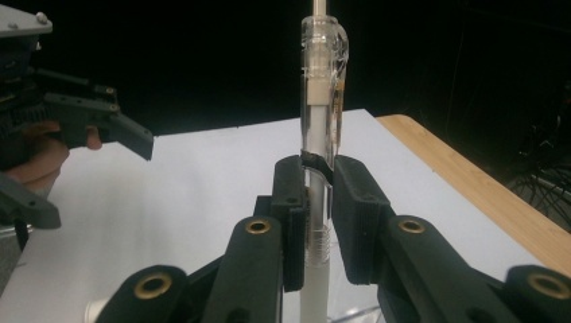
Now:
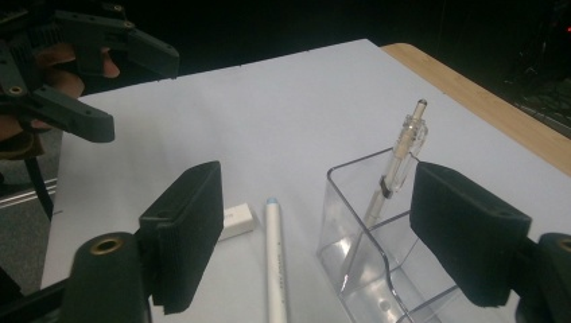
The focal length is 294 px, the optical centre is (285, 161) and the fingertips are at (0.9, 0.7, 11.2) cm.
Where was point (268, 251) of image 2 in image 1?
out of view
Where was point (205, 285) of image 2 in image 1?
out of view
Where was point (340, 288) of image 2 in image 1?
out of view
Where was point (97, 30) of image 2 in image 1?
[83, 111]
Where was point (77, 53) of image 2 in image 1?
[63, 127]
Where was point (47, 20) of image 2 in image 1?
[35, 102]
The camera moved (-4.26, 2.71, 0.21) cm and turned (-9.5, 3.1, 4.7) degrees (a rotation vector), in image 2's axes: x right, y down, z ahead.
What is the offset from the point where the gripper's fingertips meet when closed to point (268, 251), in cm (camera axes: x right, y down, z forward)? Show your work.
Same point in image 1: out of view, so can't triangulate
Depth by eye: about 24.3 cm
Right of the camera = (x - centre x) * depth / focal length = (268 - 285) * 24.3 / 294 = -1.4 cm
Down from the camera = (y - centre y) * depth / focal length = (251 - 161) * 24.3 / 294 = 7.4 cm
From the fingertips = (right, down, depth) - fingertips = (-1.4, 7.4, 24.3) - (0.9, 0.7, 11.2) = (-2.3, 6.7, 13.1) cm
Between the fingers? no
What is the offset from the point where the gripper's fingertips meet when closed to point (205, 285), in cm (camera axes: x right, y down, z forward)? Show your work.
Same point in image 1: out of view, so can't triangulate
Depth by eye: about 23.2 cm
Right of the camera = (x - centre x) * depth / focal length = (205 - 285) * 23.2 / 294 = -6.3 cm
Down from the camera = (y - centre y) * depth / focal length = (285 - 161) * 23.2 / 294 = 9.8 cm
From the fingertips = (right, down, depth) - fingertips = (-6.3, 9.8, 23.2) - (0.9, 0.7, 11.2) = (-7.2, 9.1, 12.0) cm
Between the fingers? no
